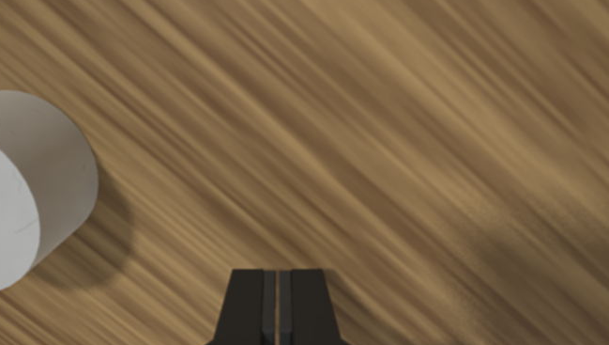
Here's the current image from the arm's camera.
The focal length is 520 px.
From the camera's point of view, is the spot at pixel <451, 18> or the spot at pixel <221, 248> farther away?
The spot at pixel <221, 248>.
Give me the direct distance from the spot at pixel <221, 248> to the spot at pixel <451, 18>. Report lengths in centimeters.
6.9 centimetres.
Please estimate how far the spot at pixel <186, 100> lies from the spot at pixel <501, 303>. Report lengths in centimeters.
8.1 centimetres.
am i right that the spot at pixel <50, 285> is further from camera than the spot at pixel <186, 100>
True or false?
True.
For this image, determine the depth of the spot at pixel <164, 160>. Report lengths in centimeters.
11.2 centimetres.
